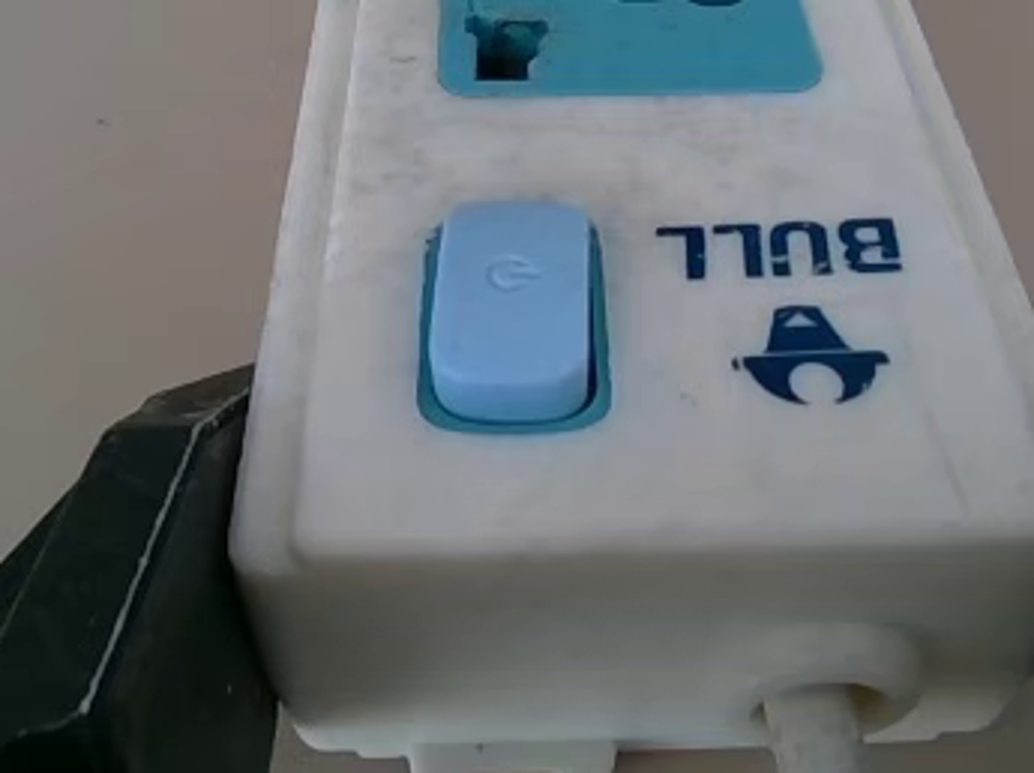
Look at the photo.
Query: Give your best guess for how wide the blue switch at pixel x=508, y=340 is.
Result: 0.011m
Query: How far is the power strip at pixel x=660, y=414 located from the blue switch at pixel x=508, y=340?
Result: 0.011m
